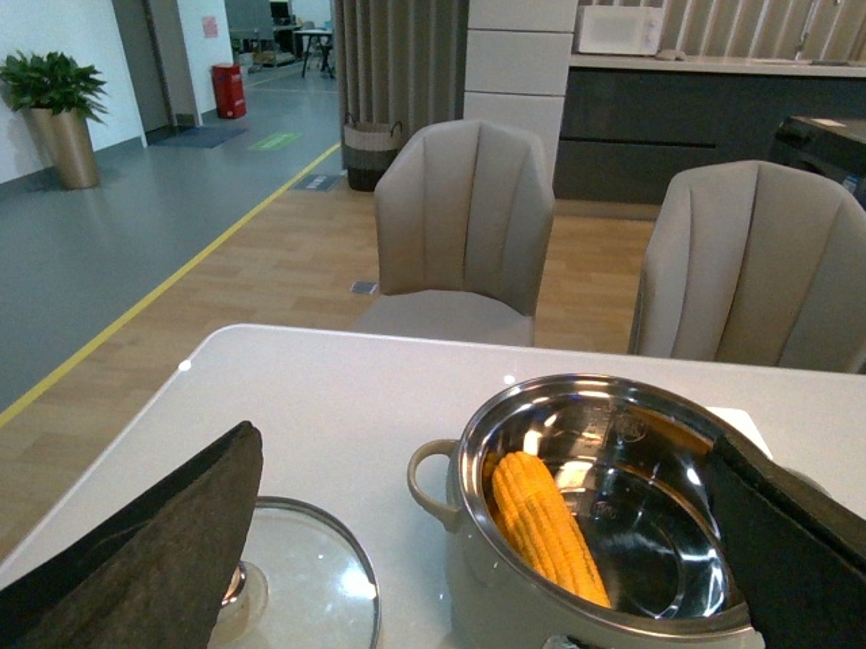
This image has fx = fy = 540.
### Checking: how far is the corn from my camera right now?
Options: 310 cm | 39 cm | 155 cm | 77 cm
39 cm

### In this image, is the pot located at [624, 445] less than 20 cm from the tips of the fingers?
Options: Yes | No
No

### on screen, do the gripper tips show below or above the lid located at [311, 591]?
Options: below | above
above

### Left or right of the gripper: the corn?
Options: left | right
right

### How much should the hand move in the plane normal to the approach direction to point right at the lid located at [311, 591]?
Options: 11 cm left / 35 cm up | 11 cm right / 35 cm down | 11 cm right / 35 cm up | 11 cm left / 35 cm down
11 cm left / 35 cm down

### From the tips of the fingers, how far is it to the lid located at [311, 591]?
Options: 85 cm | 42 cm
42 cm

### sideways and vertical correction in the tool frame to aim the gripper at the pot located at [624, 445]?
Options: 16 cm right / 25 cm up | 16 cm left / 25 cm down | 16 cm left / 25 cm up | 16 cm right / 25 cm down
16 cm right / 25 cm down

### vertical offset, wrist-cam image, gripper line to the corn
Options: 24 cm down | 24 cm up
24 cm down

